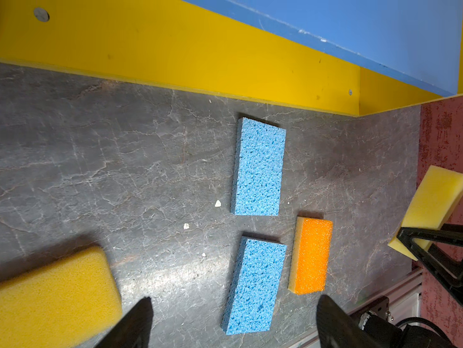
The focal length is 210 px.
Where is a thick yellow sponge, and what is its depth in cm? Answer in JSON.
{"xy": [313, 229], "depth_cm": 34.5}
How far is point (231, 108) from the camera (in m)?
0.28
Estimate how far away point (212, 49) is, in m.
0.25
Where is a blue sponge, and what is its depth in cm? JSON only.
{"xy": [258, 265], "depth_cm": 29.8}
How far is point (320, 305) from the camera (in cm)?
9.1
